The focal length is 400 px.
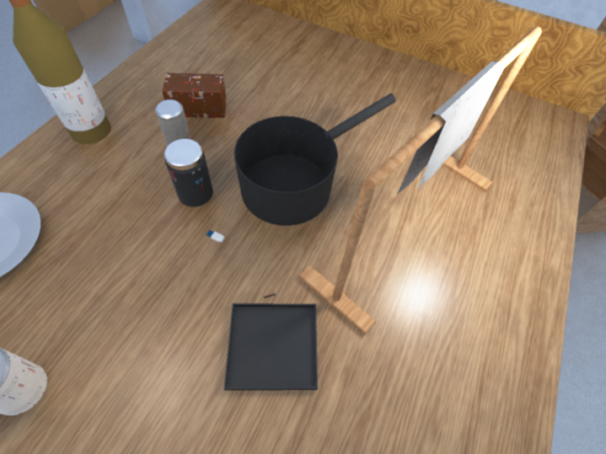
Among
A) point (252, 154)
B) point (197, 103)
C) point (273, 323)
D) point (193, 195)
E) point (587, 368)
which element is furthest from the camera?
point (587, 368)

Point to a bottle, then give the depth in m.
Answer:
(57, 70), 0.745 m

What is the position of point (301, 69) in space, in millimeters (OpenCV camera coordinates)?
(-5, -434, 1080)

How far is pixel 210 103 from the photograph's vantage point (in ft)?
3.035

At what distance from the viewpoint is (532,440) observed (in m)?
0.619

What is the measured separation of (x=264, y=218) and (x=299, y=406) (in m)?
0.353

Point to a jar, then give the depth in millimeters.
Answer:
(189, 172), 728 millimeters

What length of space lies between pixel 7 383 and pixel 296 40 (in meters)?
1.042

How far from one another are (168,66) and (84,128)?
0.314 meters

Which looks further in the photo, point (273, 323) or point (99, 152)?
point (99, 152)

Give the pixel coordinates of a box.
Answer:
(197, 93)

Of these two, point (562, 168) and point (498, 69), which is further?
point (562, 168)

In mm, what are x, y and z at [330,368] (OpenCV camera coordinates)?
(46, 236, 664)

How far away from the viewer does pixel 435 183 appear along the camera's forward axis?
886 mm

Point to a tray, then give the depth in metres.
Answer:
[272,347], 0.676 metres

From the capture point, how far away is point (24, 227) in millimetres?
772

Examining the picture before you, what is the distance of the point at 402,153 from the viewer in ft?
1.493

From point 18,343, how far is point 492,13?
1.214m

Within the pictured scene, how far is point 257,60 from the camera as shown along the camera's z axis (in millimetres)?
1092

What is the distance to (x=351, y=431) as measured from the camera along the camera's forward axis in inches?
24.26

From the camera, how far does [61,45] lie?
72.5 centimetres
